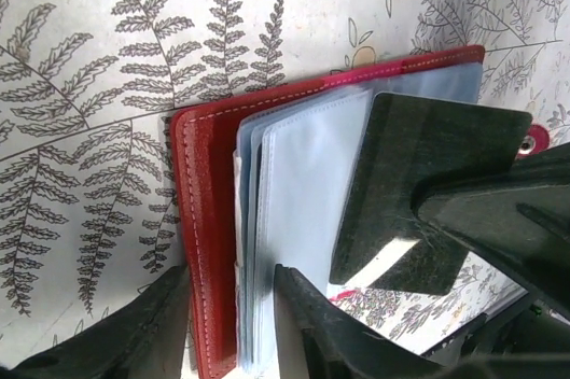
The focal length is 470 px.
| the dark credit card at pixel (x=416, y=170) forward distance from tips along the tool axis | 1.7in. |
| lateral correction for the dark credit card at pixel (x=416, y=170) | Right. |
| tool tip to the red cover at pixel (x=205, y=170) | 1.4in. |
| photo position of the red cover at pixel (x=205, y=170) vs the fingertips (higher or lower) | Higher. |
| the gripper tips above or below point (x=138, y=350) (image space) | Above. |
